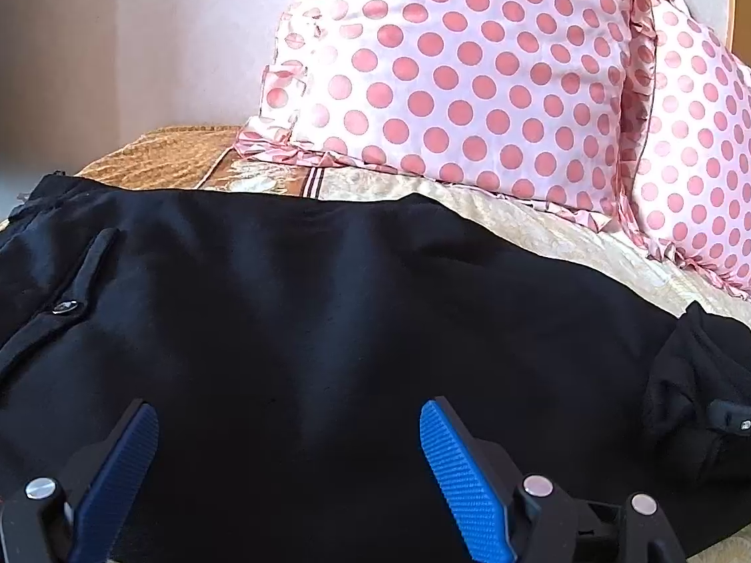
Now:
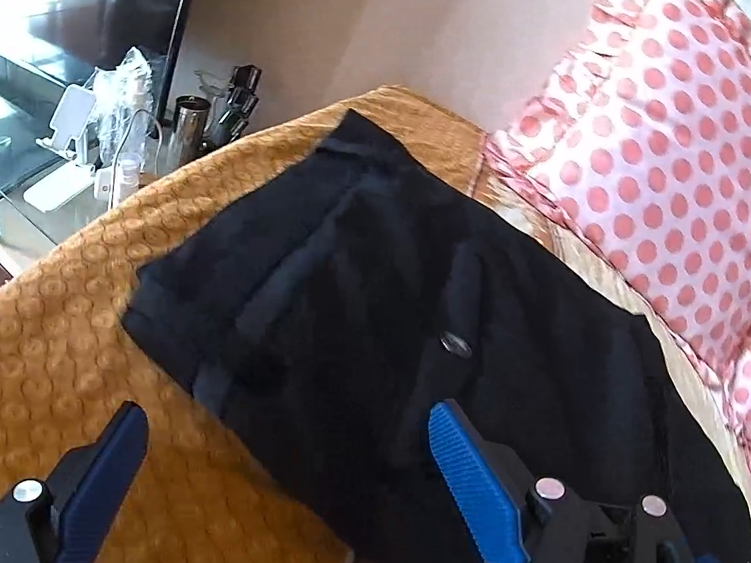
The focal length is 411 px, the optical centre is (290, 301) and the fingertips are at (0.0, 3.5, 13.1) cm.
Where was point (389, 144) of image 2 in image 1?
[71, 186]
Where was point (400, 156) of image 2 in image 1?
[81, 191]
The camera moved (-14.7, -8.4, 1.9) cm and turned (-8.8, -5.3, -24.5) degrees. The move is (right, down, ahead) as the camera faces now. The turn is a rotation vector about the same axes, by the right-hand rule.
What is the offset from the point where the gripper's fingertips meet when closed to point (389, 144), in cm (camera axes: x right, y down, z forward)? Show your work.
Same point in image 1: (71, 186)
Lens distortion: too large to triangulate
Depth ≈ 24.6 cm
Right of the camera ≈ 6.4 cm
Down from the camera ≈ -10.1 cm
Offset = (right, down, depth) − fingertips = (6.4, -10.1, 24.6) − (0.0, 3.5, 13.1) = (6.4, -13.6, 11.5) cm
Would the fingertips close on that exact spot? no
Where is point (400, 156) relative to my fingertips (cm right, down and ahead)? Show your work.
Same point in image 1: (81, 191)
Lens distortion: too large to triangulate
Depth ≈ 24.1 cm
Right of the camera ≈ 7.0 cm
Down from the camera ≈ -9.1 cm
Offset = (right, down, depth) − fingertips = (7.0, -9.1, 24.1) − (0.0, 3.5, 13.1) = (7.0, -12.6, 11.0) cm
Would the fingertips close on that exact spot? no
